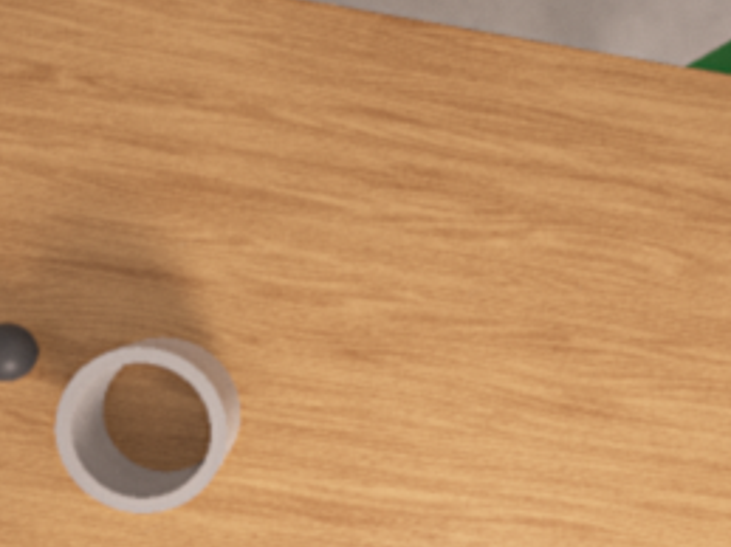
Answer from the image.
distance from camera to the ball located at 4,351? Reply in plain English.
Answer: Close to 0.374 m.
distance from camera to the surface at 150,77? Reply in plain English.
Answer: Close to 0.407 m.
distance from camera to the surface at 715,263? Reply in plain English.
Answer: Close to 0.419 m.
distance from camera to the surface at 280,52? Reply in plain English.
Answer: Close to 0.409 m.
